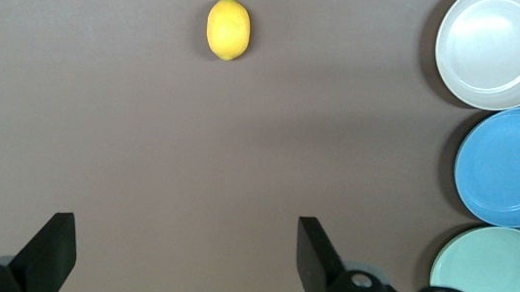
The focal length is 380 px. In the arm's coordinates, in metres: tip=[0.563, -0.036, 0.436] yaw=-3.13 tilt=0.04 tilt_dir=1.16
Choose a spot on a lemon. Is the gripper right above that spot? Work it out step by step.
Lemon: at (228, 29)
Going straight down, the gripper lands at: (209, 96)
Offset right in the image ≈ 0.030 m
Offset up in the image ≈ 0.102 m
Image right, in the arm's axes = (cos(yaw), sin(yaw)) = (cos(-3.13), sin(-3.13)) = (-1.000, -0.012)
Image up, in the arm's axes = (-sin(yaw), cos(yaw)) = (0.012, -1.000)
Move = offset right × image right + offset up × image up = 0.030 × (-1.000, -0.012) + 0.102 × (0.012, -1.000) = (-0.029, -0.102) m
New position = tip + move = (0.563, -0.036) + (-0.029, -0.102) = (0.534, -0.138) m
Length of the move = √((-0.029)² + (-0.102)²) = 0.106 m
Lined up (within 0.02 m)? 0.106 ≥ 0.02, so no
